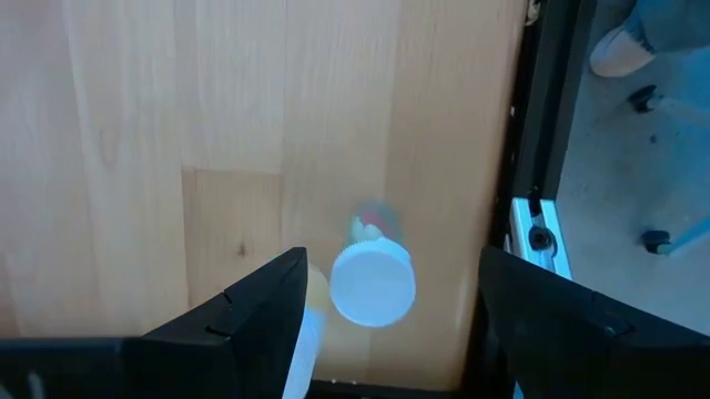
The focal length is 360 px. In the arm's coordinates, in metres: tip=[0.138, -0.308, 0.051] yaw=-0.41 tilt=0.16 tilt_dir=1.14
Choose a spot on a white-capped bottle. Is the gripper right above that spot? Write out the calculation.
White-capped bottle: at (373, 284)
Where the gripper would land: (391, 264)
Offset right in the picture: about -0.005 m
Offset up in the picture: about -0.006 m
Picture right, in the arm's axes = (cos(yaw), sin(yaw)) = (cos(-0.41), sin(-0.41)) = (0.917, -0.399)
Picture up, in the arm's axes = (-sin(yaw), cos(yaw)) = (0.399, 0.917)
Move = offset right * picture right + offset up * picture up = -0.005 * (0.917, -0.399) + (-0.006) * (0.399, 0.917) = (-0.007, -0.004) m
New position = tip + move = (0.138, -0.308) + (-0.007, -0.004) = (0.131, -0.312) m
Distance to move = sqrt((-0.007)^2 + (-0.004)^2) = 0.008 m
Lined up (within 0.02 m)? 0.008 < 0.02, so yes
